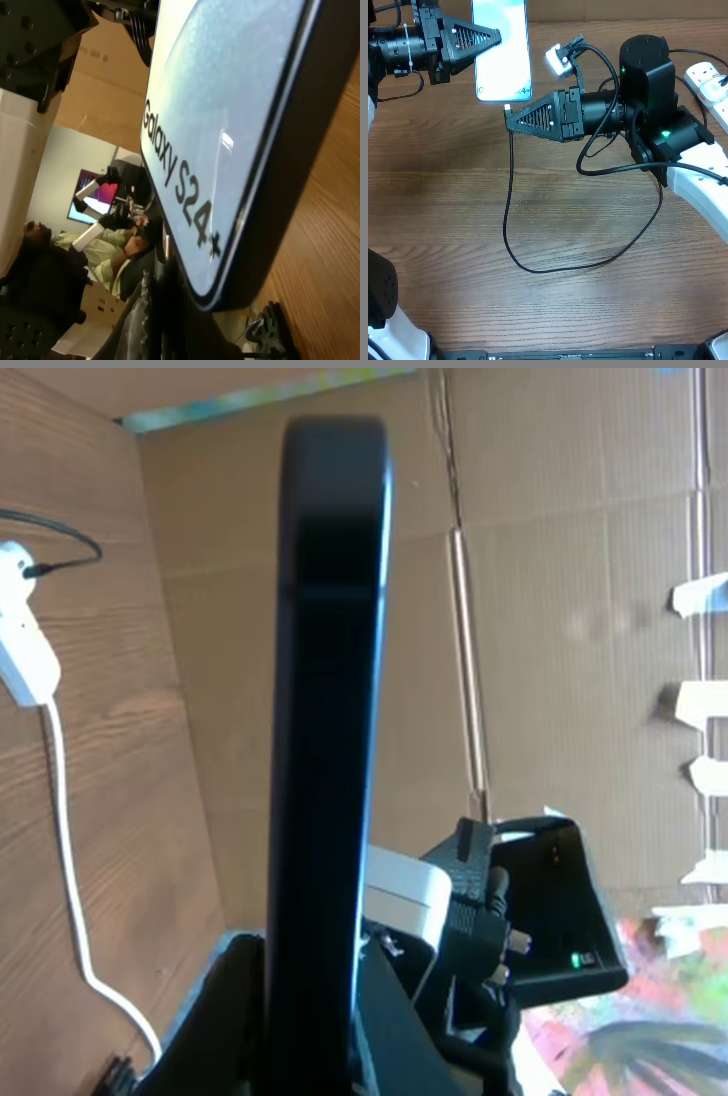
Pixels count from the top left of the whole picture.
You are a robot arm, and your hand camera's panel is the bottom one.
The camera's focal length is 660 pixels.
What distance separates the phone at (x=329, y=671) from the surface at (x=152, y=948) in metres?
0.854m
Is the surface at (x=203, y=579) less than 0.5m out from the lens? Reply YES or NO.
NO
camera to the socket at (x=0, y=613) distance pls
I need it in metres.
0.511m
Which one is closer to the lens, the surface at (x=401, y=789) or the phone at (x=329, y=671), in this image?
The phone at (x=329, y=671)
Taking 0.6m as the threshold, is the surface at (x=227, y=708) beyond it from the camera? Reply YES or NO.
YES
Compute the depth of the surface at (x=152, y=948) in camera coordinates. I need it in metres.
0.817m
How far does the camera sit from the surface at (x=565, y=966) in metres?
0.263m
